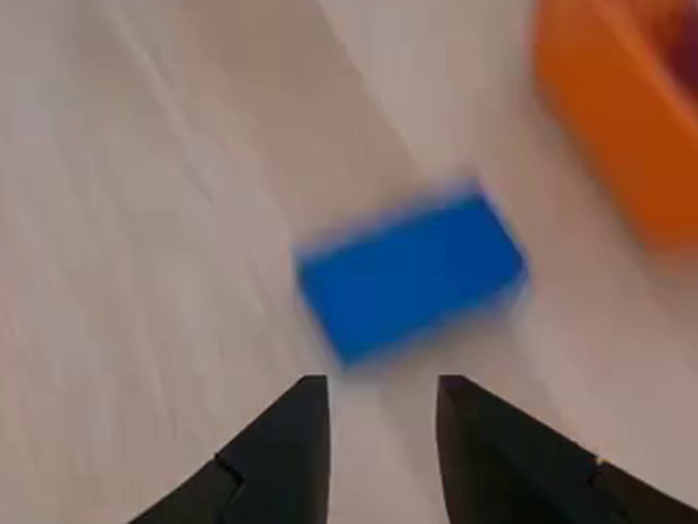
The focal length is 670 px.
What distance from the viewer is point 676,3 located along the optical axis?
10.04 inches

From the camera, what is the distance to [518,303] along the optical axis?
21.2 centimetres

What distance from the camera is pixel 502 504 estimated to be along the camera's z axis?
7.7 centimetres

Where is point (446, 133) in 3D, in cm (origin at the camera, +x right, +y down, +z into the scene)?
(3.3, -4.4, 23.8)

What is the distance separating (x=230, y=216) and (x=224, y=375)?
0.175 feet

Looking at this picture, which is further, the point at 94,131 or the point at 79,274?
the point at 94,131

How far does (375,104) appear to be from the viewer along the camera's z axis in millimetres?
241

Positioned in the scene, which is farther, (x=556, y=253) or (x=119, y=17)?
(x=119, y=17)

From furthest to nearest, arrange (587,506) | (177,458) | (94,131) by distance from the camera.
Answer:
(94,131)
(177,458)
(587,506)

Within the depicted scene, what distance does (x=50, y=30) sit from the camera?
246 mm

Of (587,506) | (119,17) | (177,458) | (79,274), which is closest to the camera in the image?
(587,506)

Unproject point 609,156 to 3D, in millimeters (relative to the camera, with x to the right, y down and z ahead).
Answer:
(81, -33, 214)

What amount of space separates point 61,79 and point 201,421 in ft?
0.443

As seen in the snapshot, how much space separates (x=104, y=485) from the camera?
0.587 feet

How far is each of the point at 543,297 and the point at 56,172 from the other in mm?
163

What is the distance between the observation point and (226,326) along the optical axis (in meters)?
0.202

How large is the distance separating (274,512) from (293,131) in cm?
18.5

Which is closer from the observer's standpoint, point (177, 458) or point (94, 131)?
point (177, 458)

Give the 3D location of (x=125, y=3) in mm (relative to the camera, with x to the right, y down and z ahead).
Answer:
(-85, -98, 255)

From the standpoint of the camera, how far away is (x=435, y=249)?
20.0 centimetres

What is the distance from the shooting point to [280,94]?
0.789 feet

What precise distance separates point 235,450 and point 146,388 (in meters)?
0.126

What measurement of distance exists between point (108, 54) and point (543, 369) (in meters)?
0.185
